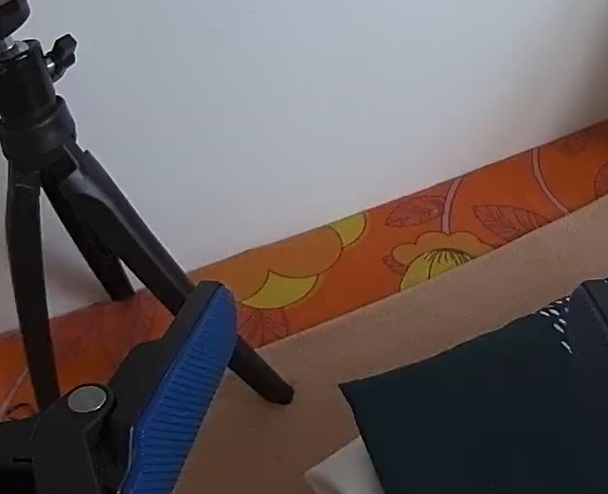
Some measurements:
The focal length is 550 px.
Please compute the straight-line distance between the spot at [95, 195] and the spot at [393, 488]. I need it in mm.
Answer: 155 millimeters
Tell me the distance between the spot at [61, 427] and the spot at [446, 383]. I need it in mm.
Answer: 168 millimeters
How far would I have to move to get from the spot at [37, 307] to the spot at [265, 66] in a straight line? I need it in mm.
Answer: 182 millimeters
